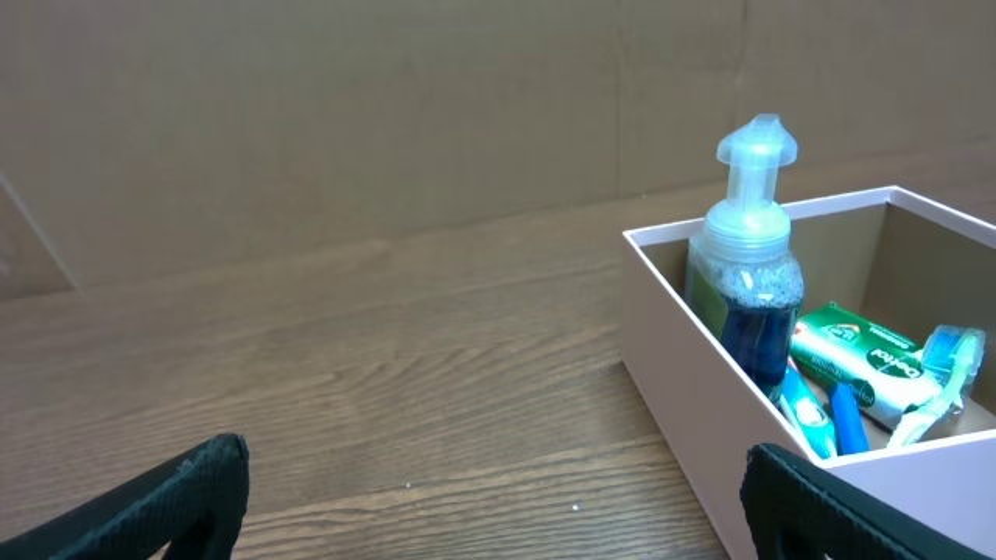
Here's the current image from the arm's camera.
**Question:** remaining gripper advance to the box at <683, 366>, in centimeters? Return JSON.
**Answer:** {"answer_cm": 13.2}

